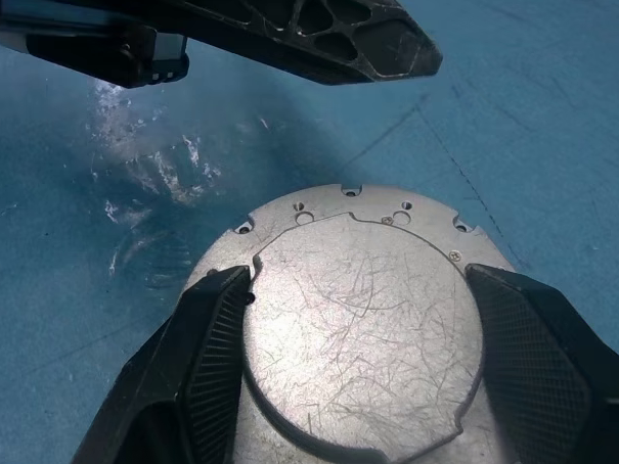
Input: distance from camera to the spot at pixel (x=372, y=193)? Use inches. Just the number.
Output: 4.6
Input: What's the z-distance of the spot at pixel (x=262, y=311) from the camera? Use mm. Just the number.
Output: 95
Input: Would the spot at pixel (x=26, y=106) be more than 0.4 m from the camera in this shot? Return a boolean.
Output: False
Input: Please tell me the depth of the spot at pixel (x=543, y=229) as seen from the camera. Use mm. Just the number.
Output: 161
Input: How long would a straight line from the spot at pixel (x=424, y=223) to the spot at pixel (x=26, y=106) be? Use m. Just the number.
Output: 0.192
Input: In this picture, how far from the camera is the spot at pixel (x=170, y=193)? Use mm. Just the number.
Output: 164
